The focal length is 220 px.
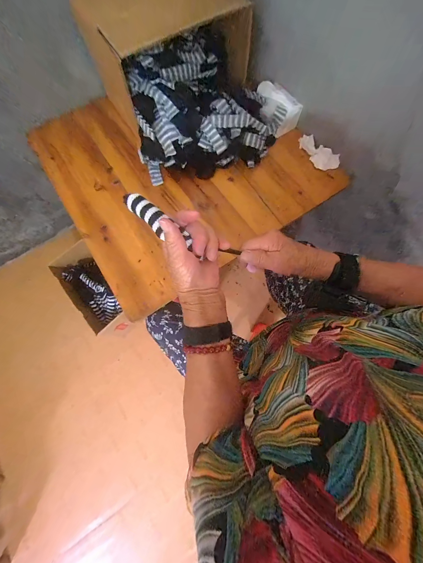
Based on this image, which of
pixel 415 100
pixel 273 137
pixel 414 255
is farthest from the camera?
pixel 273 137

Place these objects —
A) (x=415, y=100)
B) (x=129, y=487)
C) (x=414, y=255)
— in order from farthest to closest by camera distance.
(x=129, y=487) → (x=414, y=255) → (x=415, y=100)

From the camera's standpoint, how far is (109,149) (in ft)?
2.293

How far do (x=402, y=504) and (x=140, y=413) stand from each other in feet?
3.225

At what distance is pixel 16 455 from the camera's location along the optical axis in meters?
0.848

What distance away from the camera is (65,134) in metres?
0.708

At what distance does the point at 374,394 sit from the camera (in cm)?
16.3

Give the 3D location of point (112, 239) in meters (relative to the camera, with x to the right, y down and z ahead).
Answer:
(-0.270, -0.115, 0.608)

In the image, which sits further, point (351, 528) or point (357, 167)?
point (357, 167)

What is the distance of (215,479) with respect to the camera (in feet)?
0.614

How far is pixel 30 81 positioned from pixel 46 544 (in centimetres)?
151.6

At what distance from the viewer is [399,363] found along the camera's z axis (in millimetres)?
191

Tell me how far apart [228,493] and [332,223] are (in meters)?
0.765

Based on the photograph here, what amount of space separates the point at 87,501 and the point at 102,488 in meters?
0.063

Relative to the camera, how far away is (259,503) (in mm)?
150

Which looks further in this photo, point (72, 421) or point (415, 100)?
point (72, 421)

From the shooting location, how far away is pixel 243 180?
653 mm

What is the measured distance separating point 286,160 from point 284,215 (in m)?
0.187

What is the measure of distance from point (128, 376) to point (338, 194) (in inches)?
40.69

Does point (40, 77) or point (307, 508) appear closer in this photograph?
point (307, 508)

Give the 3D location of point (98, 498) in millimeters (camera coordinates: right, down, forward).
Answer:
(-419, 807, 827)

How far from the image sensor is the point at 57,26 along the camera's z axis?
1.906 feet

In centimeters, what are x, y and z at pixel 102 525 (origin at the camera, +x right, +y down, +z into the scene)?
(-38.9, 87.1, 79.2)
